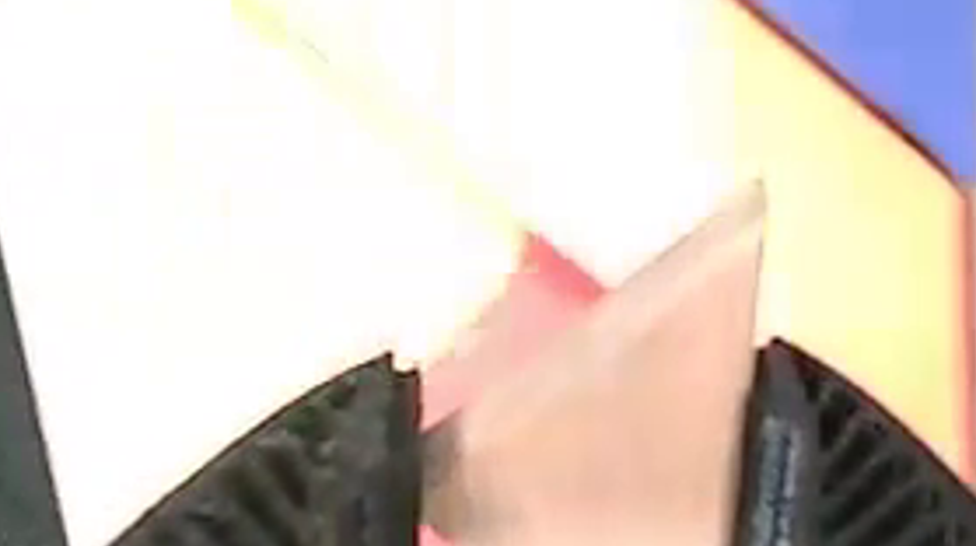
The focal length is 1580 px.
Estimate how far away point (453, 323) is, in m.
0.19
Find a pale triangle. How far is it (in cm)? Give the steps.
Position in the image: (627, 477)
Edges: (430, 447), (735, 484)
Size in the image = √((735 − 430)² + (484 − 447)²) = 307 px
True size ≈ 2.6 cm
Depth = focal length × true size / size in the image = 1580 × 2.6 / 307 = 13.4 cm
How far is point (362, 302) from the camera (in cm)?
18.8
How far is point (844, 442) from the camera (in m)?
0.12
